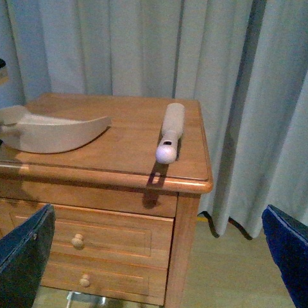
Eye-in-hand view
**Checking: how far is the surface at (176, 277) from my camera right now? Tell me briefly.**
Close to 54.2 cm.

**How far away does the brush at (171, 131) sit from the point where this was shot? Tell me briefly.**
Approximately 41.6 cm.

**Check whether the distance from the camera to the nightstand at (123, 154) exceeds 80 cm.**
Nope

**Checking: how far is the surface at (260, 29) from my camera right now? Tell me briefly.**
Estimated at 63.2 cm.

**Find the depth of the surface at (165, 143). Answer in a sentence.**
I'd say 36.2 cm.

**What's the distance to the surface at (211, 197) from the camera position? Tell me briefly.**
96.3 cm, roughly.

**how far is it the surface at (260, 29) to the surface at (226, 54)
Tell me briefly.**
About 9.4 cm.

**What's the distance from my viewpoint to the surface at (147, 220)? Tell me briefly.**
Approximately 47.0 cm.

